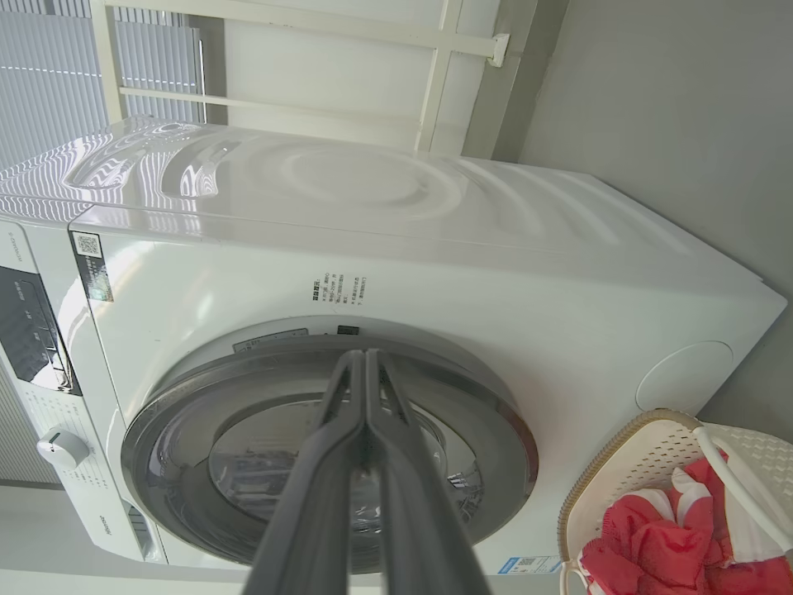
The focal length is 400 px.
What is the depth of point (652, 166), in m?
0.616
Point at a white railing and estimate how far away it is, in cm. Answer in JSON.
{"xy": [442, 40], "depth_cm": 102.5}
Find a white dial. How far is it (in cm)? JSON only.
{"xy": [60, 447], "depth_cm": 50.2}
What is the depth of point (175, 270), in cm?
37.4
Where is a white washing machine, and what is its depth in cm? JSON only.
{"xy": [189, 257], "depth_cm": 36.7}
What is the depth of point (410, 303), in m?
0.389
